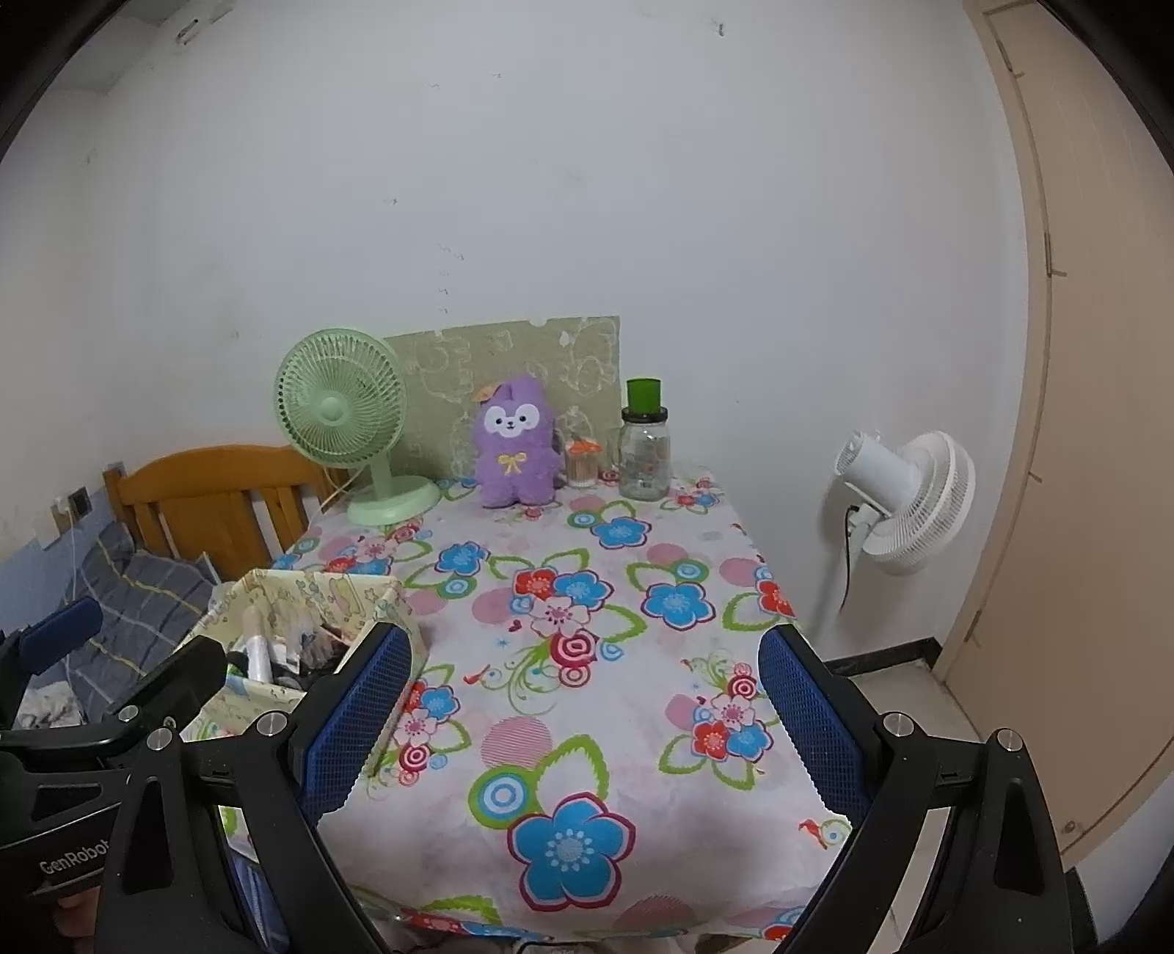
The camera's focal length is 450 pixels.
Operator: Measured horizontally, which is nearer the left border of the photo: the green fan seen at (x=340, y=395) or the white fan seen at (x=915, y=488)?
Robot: the green fan
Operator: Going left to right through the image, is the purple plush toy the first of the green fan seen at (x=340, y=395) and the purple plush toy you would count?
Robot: no
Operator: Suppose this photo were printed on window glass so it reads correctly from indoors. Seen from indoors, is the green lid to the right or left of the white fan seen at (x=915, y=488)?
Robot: left
